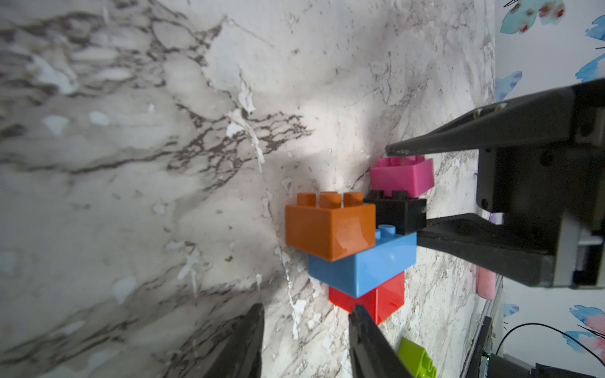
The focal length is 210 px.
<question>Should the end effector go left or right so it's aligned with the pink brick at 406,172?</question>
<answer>Right</answer>
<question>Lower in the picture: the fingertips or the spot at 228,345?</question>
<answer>The spot at 228,345</answer>
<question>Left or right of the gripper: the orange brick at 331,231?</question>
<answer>Right</answer>
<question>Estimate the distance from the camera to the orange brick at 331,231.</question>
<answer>3.3 inches</answer>
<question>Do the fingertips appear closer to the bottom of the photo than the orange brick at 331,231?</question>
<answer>Yes</answer>
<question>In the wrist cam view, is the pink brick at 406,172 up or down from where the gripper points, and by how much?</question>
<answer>1.6 inches up</answer>
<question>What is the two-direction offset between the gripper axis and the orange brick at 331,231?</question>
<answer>0.4 inches right, then 1.5 inches up</answer>
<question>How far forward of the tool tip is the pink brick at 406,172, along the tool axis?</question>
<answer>2.2 inches</answer>
